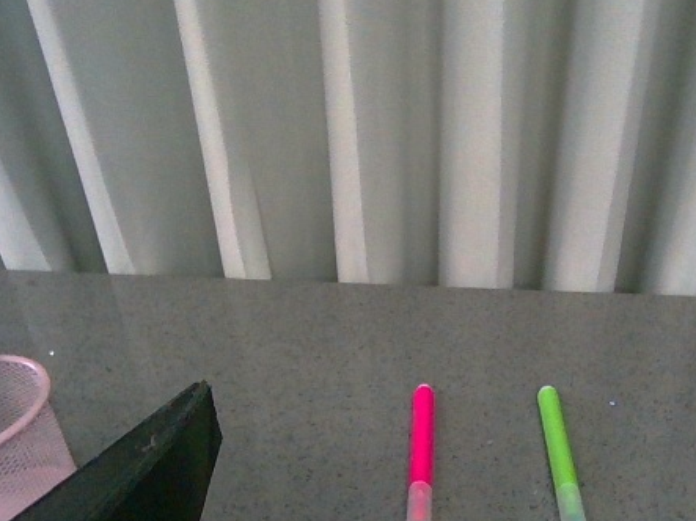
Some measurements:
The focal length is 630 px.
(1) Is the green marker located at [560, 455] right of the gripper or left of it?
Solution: Right.
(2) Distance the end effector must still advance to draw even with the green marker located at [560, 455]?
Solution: 22.8 cm.
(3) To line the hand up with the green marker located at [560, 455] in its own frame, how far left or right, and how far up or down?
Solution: Right: 9.2 cm, then down: 25.8 cm.
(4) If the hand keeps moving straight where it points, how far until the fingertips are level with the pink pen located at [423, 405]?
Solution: 27.8 cm.
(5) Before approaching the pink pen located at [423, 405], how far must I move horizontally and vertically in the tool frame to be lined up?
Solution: Left: 0.1 cm, then down: 25.8 cm.
